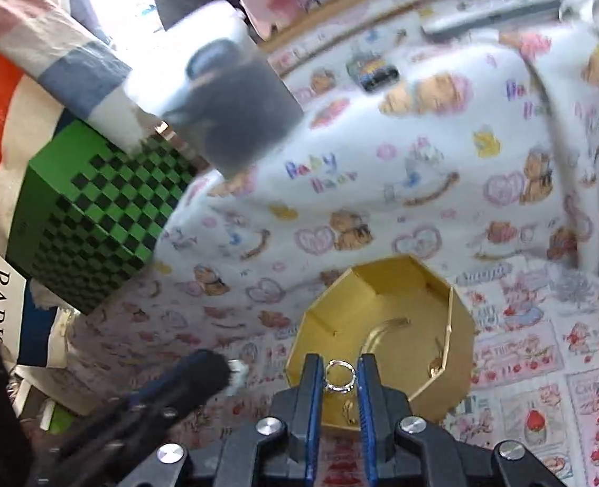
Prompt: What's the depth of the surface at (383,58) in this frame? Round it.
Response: Around 18 cm.

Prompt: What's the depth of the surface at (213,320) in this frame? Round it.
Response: Around 32 cm.

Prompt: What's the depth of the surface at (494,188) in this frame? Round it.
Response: Around 17 cm.

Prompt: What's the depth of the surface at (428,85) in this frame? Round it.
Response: Around 14 cm.

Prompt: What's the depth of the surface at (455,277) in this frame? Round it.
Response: Around 22 cm.

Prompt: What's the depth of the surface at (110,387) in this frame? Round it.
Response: Around 55 cm.

